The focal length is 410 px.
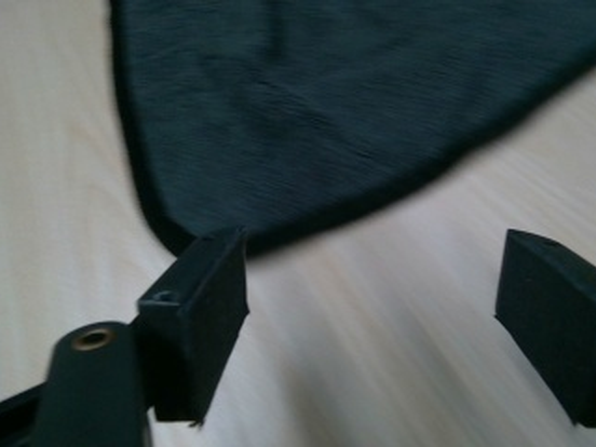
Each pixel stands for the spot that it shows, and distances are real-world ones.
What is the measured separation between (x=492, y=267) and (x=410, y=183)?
1.70 inches

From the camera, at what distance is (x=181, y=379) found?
0.220 feet

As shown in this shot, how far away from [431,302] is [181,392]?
0.289 ft

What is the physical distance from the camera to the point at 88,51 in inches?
8.98

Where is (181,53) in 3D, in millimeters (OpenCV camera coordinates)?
(-60, -89, 215)

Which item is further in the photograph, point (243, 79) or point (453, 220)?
point (243, 79)

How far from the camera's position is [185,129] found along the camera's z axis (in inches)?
7.21

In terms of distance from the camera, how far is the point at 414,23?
0.664ft

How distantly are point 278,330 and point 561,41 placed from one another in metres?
0.188

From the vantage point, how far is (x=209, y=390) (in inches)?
2.90

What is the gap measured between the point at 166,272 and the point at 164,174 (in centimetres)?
10.5

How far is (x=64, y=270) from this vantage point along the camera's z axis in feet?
0.506

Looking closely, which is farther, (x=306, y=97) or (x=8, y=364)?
(x=306, y=97)

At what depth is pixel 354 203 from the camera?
15.1 cm

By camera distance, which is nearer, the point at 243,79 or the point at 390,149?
the point at 390,149

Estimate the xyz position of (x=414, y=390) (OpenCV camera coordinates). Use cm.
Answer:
(3.4, 4.9, 11.7)

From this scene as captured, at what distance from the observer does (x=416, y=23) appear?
0.664 ft

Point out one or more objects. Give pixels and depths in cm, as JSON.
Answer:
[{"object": "towel", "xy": [358, 103], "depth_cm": 17.6}]
